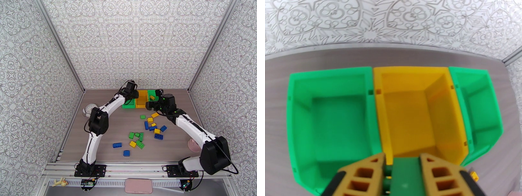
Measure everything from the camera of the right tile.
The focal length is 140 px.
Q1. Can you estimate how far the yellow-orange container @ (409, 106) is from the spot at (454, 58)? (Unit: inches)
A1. About 7.7 in.

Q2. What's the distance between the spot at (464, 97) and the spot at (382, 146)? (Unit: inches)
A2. About 9.4 in.

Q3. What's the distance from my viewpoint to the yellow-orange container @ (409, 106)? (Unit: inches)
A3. 9.7 in from the camera.

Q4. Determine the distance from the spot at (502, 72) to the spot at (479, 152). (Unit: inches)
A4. Around 14.8 in.

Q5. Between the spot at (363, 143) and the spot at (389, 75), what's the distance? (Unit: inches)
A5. I'd say 4.6 in.

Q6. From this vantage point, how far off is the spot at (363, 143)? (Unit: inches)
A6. 8.1 in from the camera.

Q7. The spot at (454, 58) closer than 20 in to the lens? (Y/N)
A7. Y

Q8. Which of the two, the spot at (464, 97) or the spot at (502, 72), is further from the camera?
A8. The spot at (502, 72) is further away.

